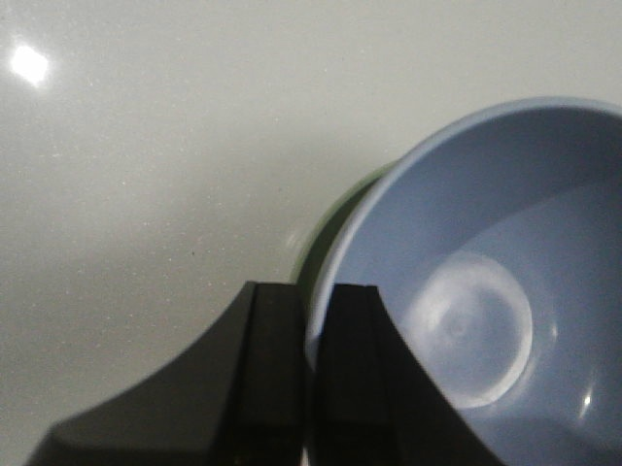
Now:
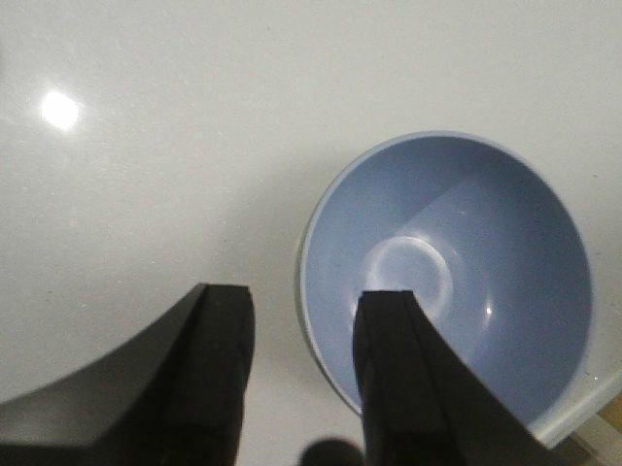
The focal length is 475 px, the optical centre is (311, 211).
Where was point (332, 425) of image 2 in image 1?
out of view
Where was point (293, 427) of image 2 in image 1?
out of view
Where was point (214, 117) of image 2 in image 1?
[182, 97]
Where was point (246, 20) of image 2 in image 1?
out of view
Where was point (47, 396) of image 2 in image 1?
on the gripper
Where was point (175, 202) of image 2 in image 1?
[128, 204]
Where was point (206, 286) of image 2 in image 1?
on the gripper
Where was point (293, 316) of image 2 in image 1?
hidden
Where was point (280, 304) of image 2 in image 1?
hidden
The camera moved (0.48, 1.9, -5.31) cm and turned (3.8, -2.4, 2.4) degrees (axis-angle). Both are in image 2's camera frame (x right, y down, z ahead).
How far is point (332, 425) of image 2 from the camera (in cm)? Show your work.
In image 1: out of view, so can't triangulate
Estimated depth ≈ 25.6 cm
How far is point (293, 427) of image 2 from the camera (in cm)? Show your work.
In image 1: out of view, so can't triangulate
Estimated depth ≈ 25.4 cm
